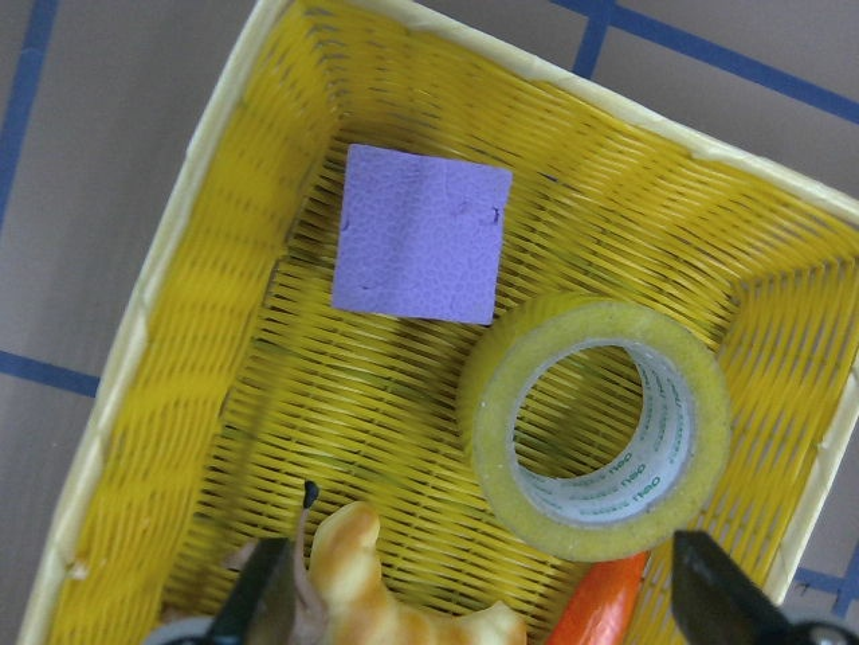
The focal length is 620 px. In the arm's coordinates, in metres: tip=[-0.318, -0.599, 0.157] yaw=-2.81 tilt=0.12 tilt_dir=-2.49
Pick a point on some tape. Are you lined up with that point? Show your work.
Tape: pixel (615, 511)
Spot straight below the gripper: (424, 417)
Offset right in the picture ≈ 0.081 m
Offset up in the picture ≈ -0.036 m
Picture right, in the arm's axes = (cos(yaw), sin(yaw)) = (cos(-2.81), sin(-2.81)) = (-0.946, -0.326)
Picture up, in the arm's axes = (-sin(yaw), cos(yaw)) = (0.326, -0.946)
Move = offset right * picture right + offset up * picture up = 0.081 * (-0.946, -0.326) + (-0.036) * (0.326, -0.946) = (-0.088, 0.008) m
New position = tip + move = (-0.318, -0.599) + (-0.088, 0.008) = (-0.406, -0.591) m
Distance to move = sqrt((-0.088)^2 + 0.008^2) = 0.088 m
Lined up (within 0.02 m)? 0.088 >= 0.02, so no
